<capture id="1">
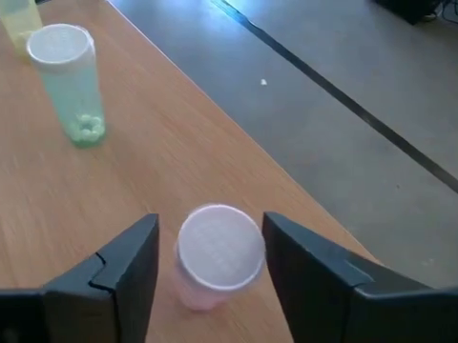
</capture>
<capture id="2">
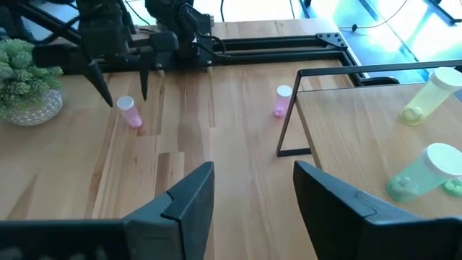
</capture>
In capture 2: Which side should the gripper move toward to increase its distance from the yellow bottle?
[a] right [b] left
[b] left
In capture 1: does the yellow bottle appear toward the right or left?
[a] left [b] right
[a] left
